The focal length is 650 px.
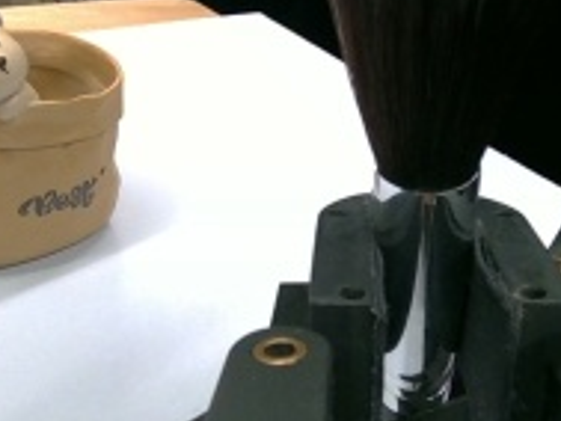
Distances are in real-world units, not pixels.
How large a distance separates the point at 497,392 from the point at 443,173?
2.9 centimetres

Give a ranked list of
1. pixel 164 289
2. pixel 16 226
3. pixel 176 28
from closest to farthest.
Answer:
pixel 16 226, pixel 164 289, pixel 176 28

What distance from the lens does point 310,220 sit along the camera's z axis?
1.174 ft

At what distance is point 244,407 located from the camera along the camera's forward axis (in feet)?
0.207

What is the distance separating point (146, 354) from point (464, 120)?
209mm

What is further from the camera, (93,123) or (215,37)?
(215,37)

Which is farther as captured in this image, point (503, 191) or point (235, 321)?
point (503, 191)

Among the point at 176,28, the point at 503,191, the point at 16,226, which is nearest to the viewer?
the point at 16,226

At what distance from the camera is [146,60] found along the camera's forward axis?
47.7 cm

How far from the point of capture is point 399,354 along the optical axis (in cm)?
9.5

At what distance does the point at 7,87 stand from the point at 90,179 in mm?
60

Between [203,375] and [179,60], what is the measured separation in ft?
0.958

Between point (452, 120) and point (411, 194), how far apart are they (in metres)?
0.012

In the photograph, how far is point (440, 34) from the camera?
0.247 feet

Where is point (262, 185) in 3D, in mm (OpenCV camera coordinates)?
(-9, -15, 377)

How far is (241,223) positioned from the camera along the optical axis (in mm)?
344

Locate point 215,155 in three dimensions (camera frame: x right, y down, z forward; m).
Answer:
(-0.038, -0.033, 0.393)

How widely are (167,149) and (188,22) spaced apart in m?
0.210

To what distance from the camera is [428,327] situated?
0.303ft

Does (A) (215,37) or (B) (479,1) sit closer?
(B) (479,1)

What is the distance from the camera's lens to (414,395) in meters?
0.096

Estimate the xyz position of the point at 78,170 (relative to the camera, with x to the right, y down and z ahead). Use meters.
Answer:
(-0.082, -0.016, 0.276)

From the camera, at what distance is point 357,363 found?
0.078m
